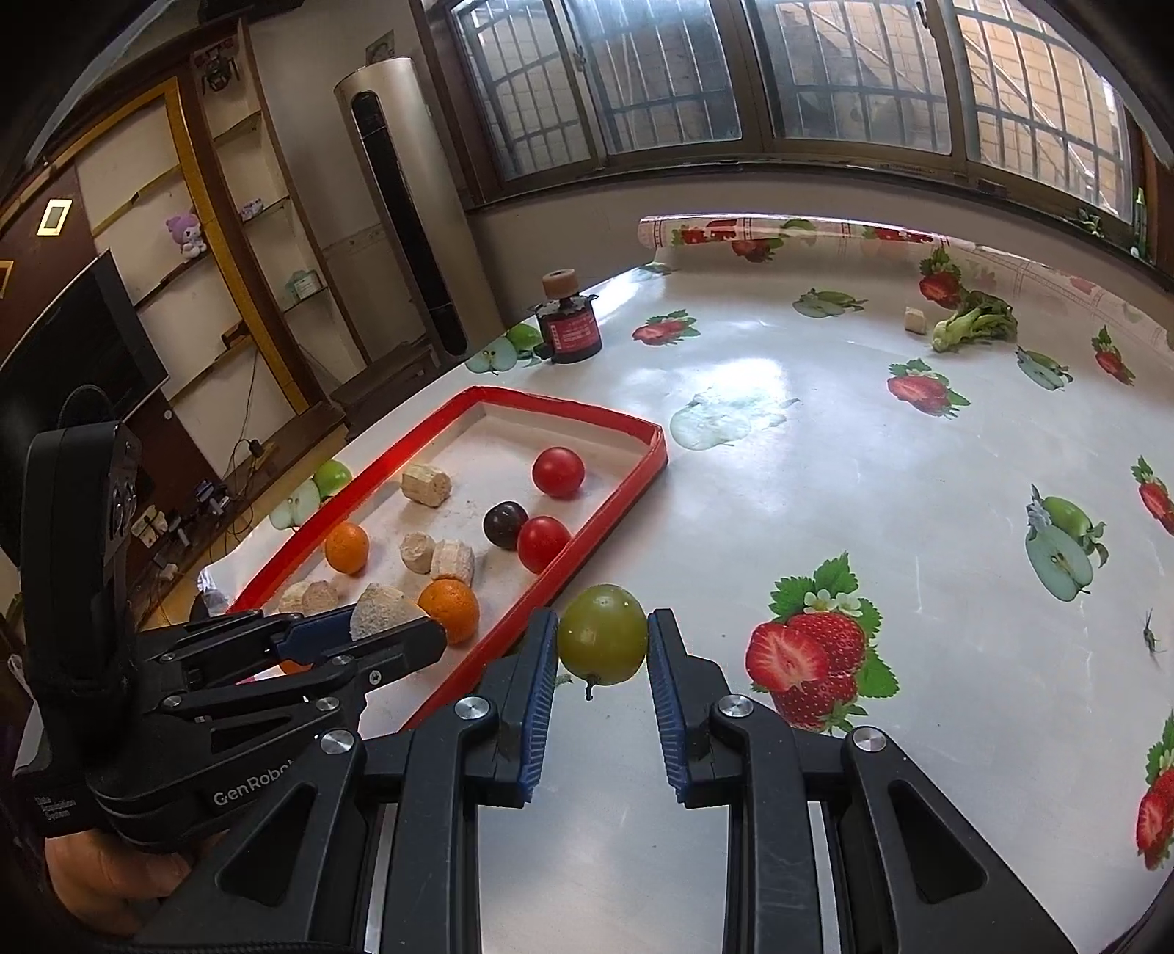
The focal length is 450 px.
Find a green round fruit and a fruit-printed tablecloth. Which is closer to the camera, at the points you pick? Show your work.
Green round fruit: pixel (602, 644), depth ≈ 11.1 cm
Fruit-printed tablecloth: pixel (808, 456), depth ≈ 27.0 cm
Depths: 11.1 < 27.0
Closer: green round fruit
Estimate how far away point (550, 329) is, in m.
0.419
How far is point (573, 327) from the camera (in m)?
0.415
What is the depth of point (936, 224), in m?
0.752
